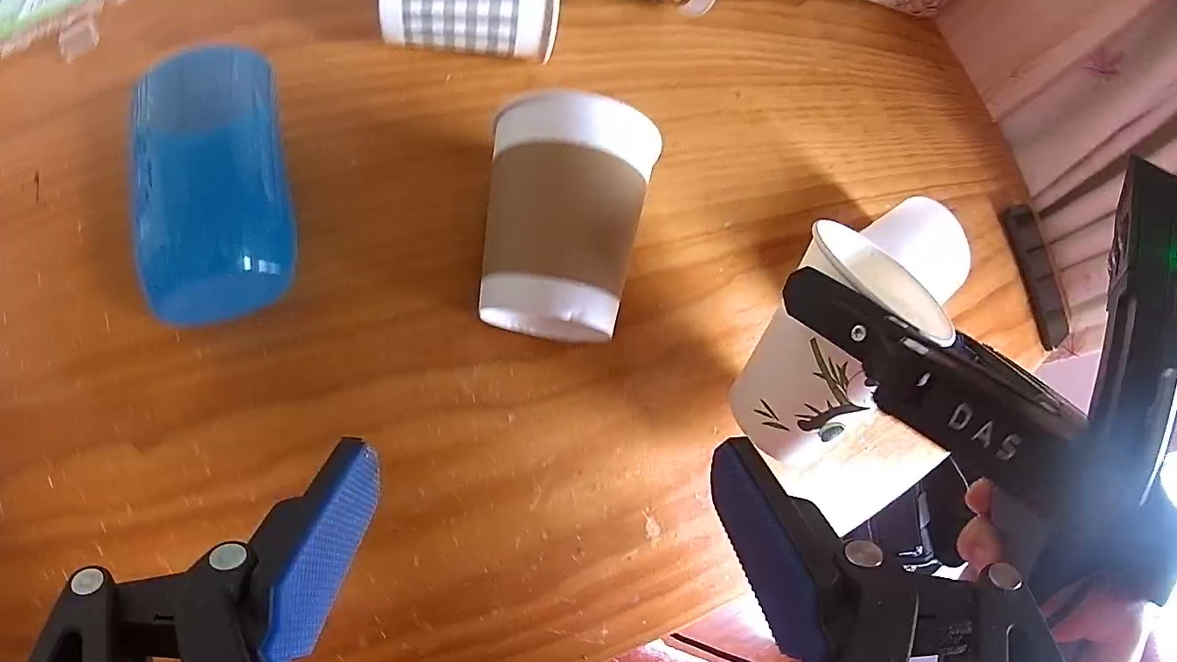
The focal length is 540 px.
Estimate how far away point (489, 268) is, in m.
0.19
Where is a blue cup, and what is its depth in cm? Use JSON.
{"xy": [211, 195], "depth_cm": 16.1}
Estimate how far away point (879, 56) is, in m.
0.38
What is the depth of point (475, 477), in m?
0.21
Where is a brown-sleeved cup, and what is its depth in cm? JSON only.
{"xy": [574, 156], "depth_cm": 18.6}
